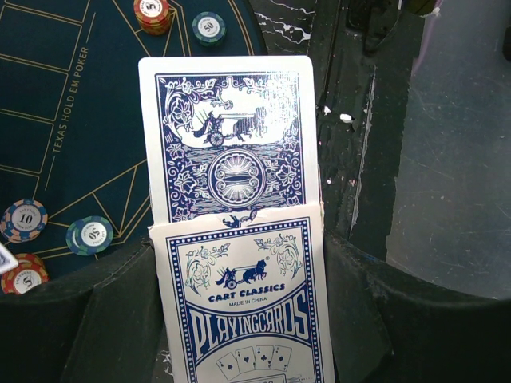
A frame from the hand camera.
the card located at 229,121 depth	113 mm
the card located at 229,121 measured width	62 mm
